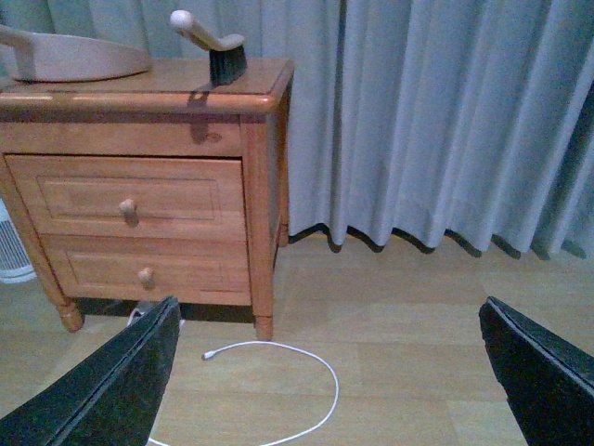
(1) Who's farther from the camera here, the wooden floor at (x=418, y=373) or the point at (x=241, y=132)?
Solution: wooden floor at (x=418, y=373)
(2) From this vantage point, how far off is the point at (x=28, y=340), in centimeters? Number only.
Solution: 76.5
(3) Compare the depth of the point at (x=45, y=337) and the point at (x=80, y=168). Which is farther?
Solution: point at (x=45, y=337)
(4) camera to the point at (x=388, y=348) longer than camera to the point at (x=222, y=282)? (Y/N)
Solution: Y
